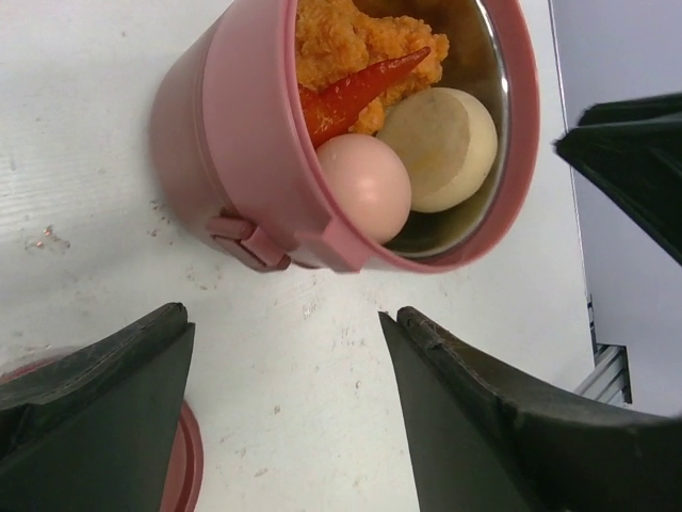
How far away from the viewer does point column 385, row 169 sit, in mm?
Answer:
191
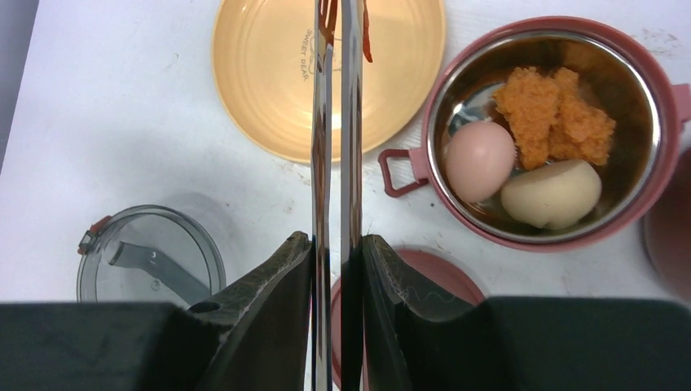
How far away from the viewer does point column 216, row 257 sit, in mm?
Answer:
303
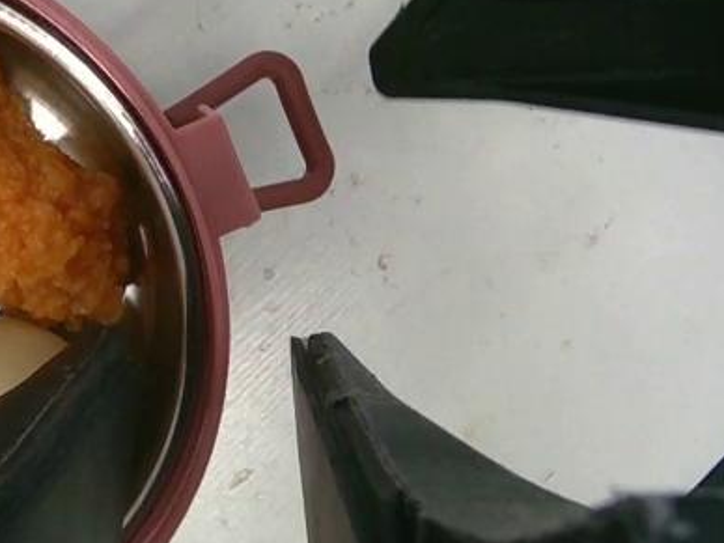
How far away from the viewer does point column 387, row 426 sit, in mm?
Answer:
98
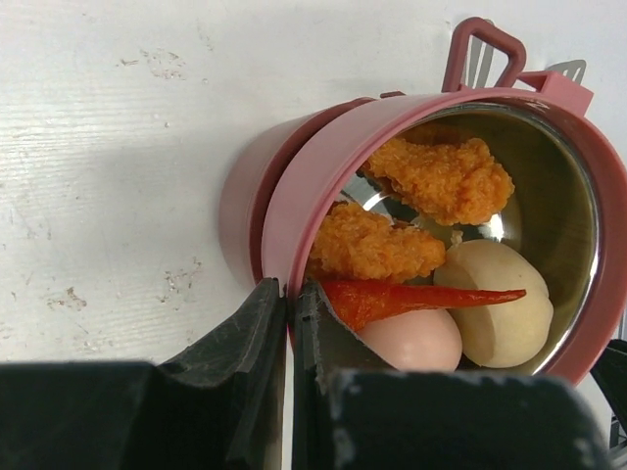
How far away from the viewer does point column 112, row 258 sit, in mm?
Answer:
272
